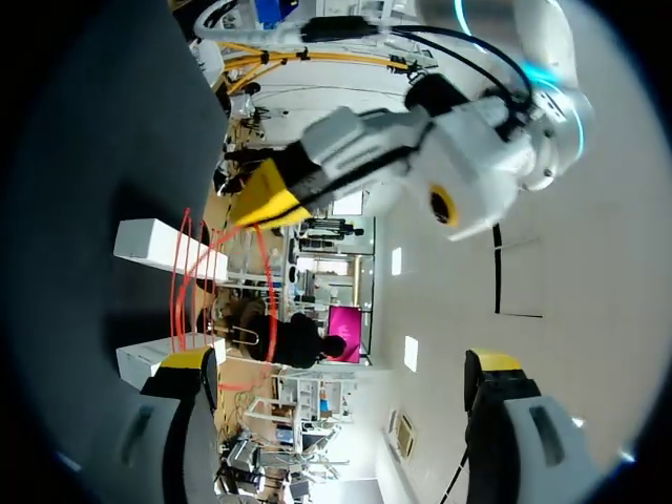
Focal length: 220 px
What is the distance between the camera and point (526,296) (feet)?
4.1
Is it the case that point (395,349) lies farther from the camera than point (152,248)?
yep
Find out if point (270,249) is farther than 7 feet from the camera
yep
Is the camera more than 6 feet away from point (330,402)?
yep
Can you see whether point (443,294) or point (396,310) is farther from the camera?
point (396,310)
